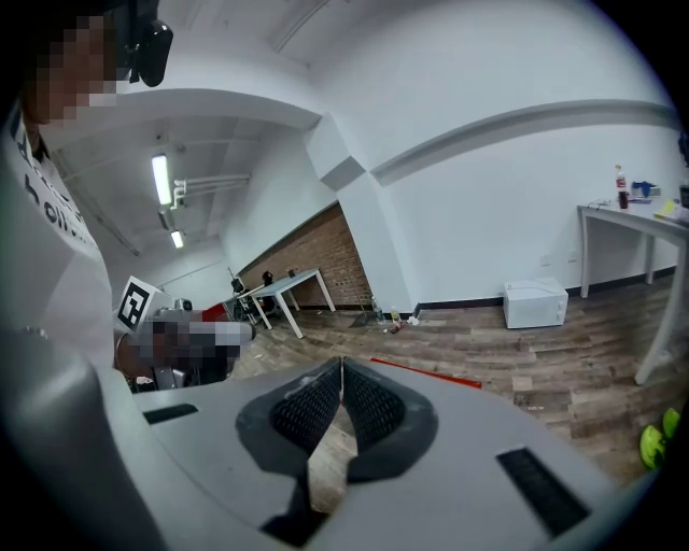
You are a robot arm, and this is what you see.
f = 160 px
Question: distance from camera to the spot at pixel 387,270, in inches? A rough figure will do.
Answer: 60 inches.

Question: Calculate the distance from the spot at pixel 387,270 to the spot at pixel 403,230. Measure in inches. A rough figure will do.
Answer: 16 inches.

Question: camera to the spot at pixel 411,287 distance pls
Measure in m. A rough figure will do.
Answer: 1.54 metres.

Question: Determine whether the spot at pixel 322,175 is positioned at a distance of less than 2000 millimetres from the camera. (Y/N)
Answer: Y.

